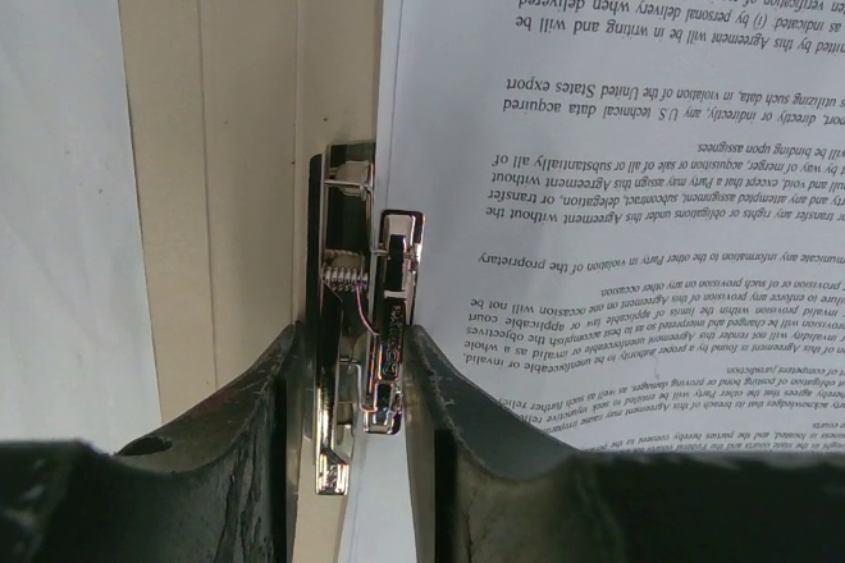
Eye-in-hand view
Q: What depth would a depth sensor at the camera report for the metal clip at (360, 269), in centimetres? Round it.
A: Approximately 14 cm
